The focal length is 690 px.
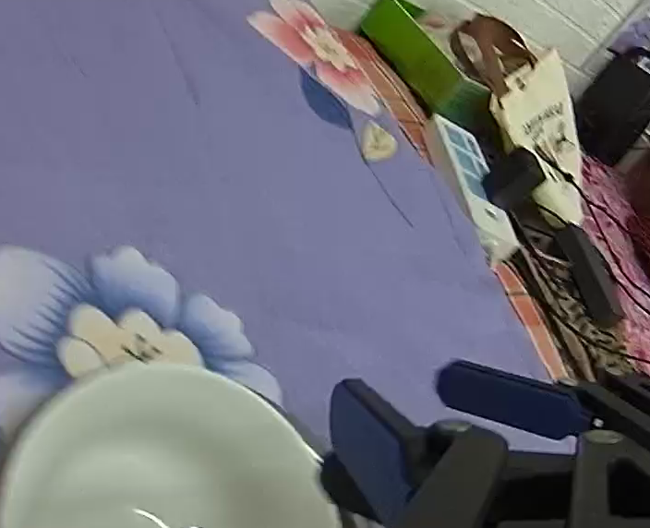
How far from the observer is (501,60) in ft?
3.021

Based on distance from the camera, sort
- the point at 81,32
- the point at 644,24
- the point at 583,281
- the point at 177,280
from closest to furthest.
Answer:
the point at 177,280 → the point at 81,32 → the point at 583,281 → the point at 644,24

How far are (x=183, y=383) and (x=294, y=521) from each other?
0.064 m

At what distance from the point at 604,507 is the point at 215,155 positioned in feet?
1.159

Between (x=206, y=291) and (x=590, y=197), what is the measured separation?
1.001 m

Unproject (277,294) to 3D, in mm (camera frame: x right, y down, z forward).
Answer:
(-25, 16, 361)

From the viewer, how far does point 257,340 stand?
331 millimetres

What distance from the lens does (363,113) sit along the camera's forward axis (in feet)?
1.866

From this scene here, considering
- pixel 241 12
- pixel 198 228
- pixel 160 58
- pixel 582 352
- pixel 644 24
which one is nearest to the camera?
pixel 198 228

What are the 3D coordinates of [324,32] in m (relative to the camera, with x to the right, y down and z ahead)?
(0.004, -0.221, 0.637)

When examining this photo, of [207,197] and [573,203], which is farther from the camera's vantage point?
[573,203]

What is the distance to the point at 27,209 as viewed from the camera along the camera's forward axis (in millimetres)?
290

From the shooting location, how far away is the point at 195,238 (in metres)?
0.348

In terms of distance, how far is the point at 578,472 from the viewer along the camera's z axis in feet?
0.295

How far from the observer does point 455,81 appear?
2.837 feet

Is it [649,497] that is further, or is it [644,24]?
[644,24]

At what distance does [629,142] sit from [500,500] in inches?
59.24

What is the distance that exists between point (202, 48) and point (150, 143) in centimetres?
13.5

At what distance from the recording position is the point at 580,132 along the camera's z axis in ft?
4.655

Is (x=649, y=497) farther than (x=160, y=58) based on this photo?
No

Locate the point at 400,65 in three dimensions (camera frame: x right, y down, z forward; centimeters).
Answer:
(11.0, -27.2, 92.7)

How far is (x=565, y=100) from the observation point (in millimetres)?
1010

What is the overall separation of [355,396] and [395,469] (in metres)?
0.026
